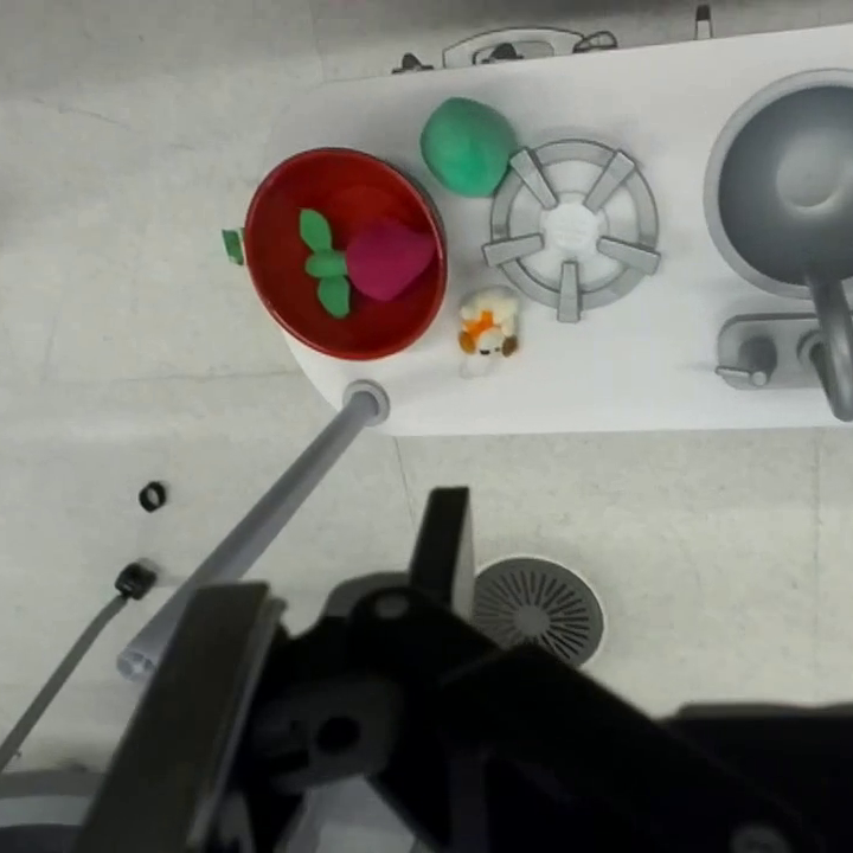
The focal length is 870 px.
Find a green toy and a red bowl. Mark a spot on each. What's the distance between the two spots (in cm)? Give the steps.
Green toy: at (467, 148), depth ≈ 62.1 cm
Red bowl: at (270, 290), depth ≈ 67.9 cm
Gap in the image plane ≈ 18.4 cm
Depth gap = 67.9 - 62.1 = 5.8 cm
Total distance = sqrt(gap in the image plane^2 + depth gap^2) = sqrt(18.4^2 + 5.8^2) = 19.3 cm
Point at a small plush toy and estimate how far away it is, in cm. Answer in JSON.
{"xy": [491, 322], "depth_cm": 69.9}
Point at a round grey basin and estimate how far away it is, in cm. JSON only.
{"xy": [820, 178], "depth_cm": 63.8}
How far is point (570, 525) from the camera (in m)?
1.300
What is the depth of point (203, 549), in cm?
145.4
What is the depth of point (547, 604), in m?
1.354
